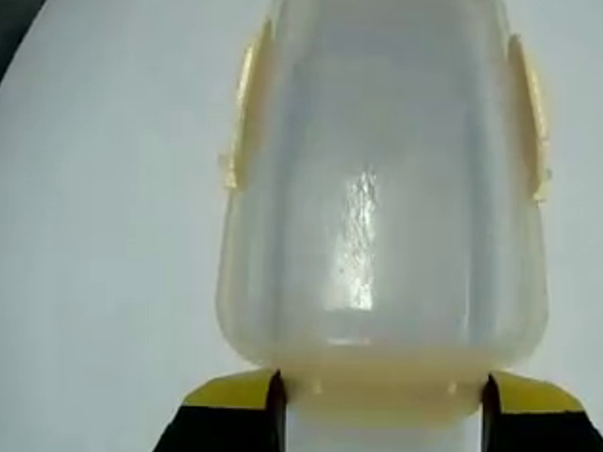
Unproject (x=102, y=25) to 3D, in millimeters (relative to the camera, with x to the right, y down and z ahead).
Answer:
(-167, -153, 267)

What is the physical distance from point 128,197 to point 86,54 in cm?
13.5

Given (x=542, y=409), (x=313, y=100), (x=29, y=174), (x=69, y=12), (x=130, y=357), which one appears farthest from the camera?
(x=69, y=12)

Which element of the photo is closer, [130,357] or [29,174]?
[130,357]

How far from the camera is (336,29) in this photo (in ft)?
0.519

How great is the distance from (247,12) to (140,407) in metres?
0.255

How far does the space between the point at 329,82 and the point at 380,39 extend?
0.101ft

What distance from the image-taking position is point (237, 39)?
24.6 cm

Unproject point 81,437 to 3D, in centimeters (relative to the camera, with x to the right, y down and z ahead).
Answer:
(-13.5, 12.3, 18.8)

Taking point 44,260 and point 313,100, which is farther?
point 44,260

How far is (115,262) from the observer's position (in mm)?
213

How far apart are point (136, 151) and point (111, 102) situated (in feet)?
0.159

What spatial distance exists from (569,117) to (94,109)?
12.41 inches

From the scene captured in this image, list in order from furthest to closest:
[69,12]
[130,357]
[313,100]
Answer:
[69,12], [130,357], [313,100]

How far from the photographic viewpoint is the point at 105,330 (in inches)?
8.01

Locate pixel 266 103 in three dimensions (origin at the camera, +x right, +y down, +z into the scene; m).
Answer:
(-0.015, -0.047, 0.152)

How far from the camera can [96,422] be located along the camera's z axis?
0.624ft

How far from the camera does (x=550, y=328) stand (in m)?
0.179

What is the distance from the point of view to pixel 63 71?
259 millimetres

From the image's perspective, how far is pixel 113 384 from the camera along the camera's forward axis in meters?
0.195

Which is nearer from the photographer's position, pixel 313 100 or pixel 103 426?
pixel 313 100

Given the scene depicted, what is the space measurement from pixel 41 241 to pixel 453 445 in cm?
26.5

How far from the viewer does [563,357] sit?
17.3cm
